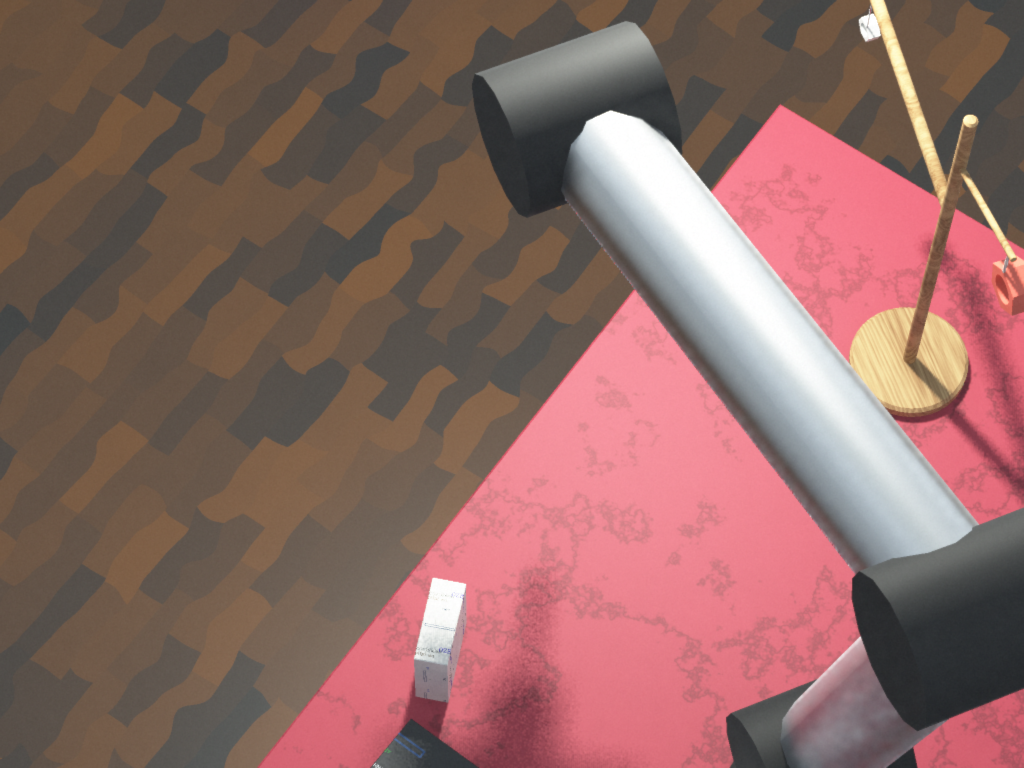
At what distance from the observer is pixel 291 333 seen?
3610 mm

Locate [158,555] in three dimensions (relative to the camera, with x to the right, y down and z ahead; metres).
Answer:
(-0.381, 0.185, 3.487)

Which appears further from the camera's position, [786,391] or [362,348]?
[362,348]

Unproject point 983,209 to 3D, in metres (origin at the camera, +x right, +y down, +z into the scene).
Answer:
(0.367, -0.136, 2.516)

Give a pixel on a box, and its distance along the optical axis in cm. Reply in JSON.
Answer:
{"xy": [440, 640], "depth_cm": 264.5}

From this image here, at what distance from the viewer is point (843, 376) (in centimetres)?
209.2

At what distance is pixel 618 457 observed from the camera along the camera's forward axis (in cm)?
281.5

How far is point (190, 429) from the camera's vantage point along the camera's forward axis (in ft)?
11.66

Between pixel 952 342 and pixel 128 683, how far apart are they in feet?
3.40

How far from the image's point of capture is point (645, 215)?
217.0 cm

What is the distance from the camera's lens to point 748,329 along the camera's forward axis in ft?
6.92

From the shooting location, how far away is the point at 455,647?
2680mm

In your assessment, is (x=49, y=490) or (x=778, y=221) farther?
(x=49, y=490)

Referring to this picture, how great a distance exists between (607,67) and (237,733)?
4.454 ft

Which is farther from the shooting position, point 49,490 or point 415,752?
point 49,490

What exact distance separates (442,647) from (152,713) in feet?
2.75

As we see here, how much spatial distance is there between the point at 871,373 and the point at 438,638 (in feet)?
1.56

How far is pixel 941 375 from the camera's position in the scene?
2.84 metres
